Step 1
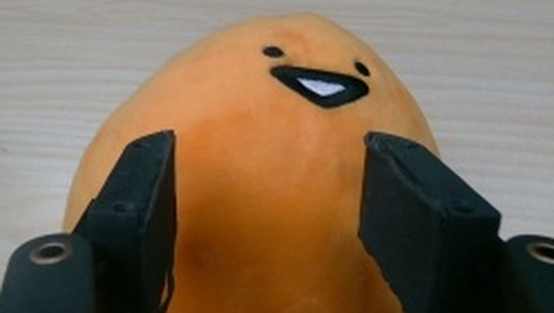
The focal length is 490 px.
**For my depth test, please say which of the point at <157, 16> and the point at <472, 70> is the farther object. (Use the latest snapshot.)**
The point at <157, 16>

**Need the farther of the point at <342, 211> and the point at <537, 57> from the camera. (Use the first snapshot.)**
The point at <537, 57>

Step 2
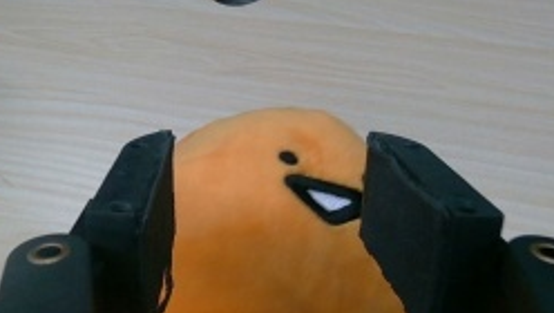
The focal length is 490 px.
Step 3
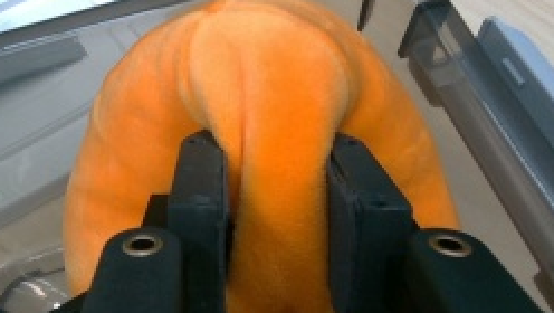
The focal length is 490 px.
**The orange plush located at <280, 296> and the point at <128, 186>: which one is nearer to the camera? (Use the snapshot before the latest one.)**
The point at <128, 186>

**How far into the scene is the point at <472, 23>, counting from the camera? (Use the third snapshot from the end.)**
Approximately 0.315 m

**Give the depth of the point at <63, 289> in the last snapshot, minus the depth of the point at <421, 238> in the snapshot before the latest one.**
0.156 m

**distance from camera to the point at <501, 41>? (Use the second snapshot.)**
Approximately 0.351 m

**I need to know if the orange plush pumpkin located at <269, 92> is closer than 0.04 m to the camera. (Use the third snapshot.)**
No

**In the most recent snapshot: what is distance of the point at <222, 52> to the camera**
Approximately 0.095 m

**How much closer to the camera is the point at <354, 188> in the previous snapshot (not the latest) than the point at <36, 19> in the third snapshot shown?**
0.182 m

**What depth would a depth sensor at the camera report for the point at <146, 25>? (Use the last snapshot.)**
Approximately 0.155 m

